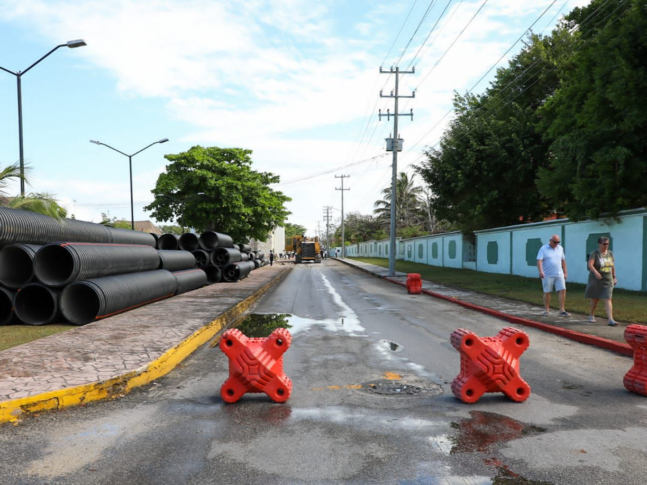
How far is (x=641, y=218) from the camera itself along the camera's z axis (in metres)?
15.3

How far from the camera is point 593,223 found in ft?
58.1

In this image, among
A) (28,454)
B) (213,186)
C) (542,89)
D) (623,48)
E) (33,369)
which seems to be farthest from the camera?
(213,186)

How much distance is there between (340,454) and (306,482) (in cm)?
52

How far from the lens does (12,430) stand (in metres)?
4.52

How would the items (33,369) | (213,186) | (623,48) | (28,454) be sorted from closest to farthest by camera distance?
(28,454), (33,369), (623,48), (213,186)

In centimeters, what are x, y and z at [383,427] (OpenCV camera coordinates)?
(52, 161, 441)

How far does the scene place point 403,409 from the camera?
488 centimetres

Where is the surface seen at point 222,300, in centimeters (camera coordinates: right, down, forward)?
(-296, 170, 1482)

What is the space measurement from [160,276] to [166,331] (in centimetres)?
625

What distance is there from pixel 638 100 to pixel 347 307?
35.1 ft

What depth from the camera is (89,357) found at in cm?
680

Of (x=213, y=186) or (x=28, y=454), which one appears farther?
(x=213, y=186)

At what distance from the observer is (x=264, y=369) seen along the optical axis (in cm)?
513

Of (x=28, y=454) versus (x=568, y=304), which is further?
(x=568, y=304)

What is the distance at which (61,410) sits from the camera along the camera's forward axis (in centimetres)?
506

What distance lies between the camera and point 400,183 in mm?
68556

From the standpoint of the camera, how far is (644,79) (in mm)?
14901

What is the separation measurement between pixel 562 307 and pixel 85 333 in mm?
9411

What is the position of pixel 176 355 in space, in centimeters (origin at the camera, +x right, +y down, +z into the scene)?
(-213, 164, 736)

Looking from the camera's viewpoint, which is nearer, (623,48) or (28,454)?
(28,454)

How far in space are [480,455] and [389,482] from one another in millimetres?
840

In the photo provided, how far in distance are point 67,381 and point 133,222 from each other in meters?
29.6
